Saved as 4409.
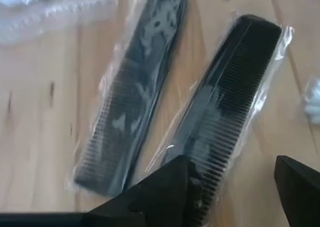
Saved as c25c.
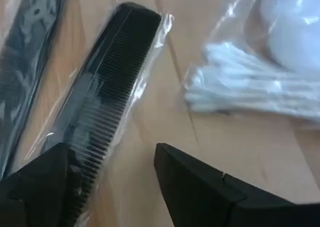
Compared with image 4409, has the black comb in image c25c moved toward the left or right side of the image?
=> Left
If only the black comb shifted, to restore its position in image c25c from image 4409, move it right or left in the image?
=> Left
